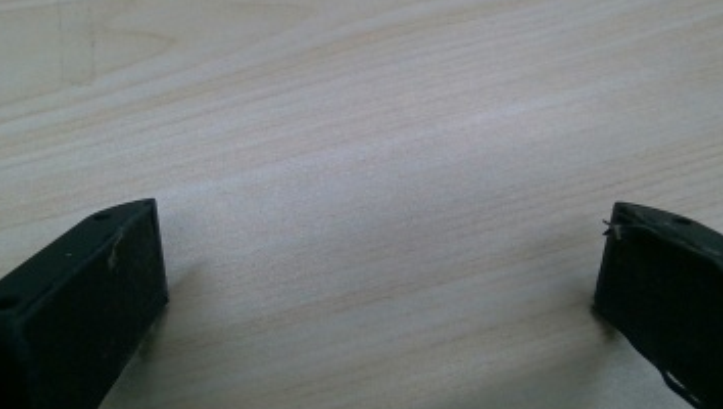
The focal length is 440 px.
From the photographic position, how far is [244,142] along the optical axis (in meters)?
0.112

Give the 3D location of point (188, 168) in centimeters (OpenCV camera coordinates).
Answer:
(-4.3, -0.9, 10.9)

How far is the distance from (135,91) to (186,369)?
76 millimetres

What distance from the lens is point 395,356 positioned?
91 millimetres

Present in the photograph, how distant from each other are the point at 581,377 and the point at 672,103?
0.079 meters

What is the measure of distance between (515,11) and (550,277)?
0.083 m

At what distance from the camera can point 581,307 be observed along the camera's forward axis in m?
0.097

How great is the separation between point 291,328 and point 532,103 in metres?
0.084

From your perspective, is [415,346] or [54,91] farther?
[54,91]

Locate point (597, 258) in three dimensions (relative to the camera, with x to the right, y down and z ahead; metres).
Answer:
(0.053, 0.012, 0.102)

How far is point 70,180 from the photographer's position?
0.106 meters

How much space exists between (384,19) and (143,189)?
0.084 meters

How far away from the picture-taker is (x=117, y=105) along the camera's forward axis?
11.6 cm

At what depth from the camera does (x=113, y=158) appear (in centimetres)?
10.9

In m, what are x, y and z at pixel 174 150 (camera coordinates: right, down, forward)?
(-0.048, -0.014, 0.111)

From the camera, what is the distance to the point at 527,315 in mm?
96

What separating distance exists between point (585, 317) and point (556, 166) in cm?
3.7

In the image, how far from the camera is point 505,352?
0.092 metres

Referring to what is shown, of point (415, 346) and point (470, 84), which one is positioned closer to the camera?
point (415, 346)

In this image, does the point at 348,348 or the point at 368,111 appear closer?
the point at 348,348

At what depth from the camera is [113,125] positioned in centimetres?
11.3
